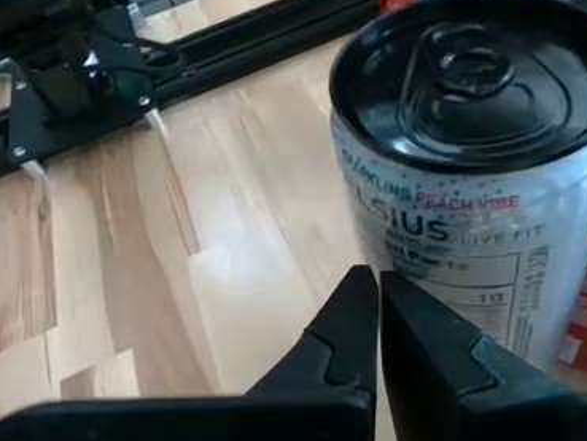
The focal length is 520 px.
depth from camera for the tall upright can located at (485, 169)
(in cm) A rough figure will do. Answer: Somewhere near 8 centimetres.
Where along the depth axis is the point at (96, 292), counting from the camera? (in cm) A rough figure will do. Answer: 35 centimetres, roughly.
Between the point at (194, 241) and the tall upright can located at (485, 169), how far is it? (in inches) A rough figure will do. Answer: Best guess: 12 inches.
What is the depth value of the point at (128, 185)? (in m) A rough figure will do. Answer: Roughly 0.41 metres from the viewpoint.
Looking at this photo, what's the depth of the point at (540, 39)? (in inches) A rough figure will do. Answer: It's roughly 4 inches from the lens.
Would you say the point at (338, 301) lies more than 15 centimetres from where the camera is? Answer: no
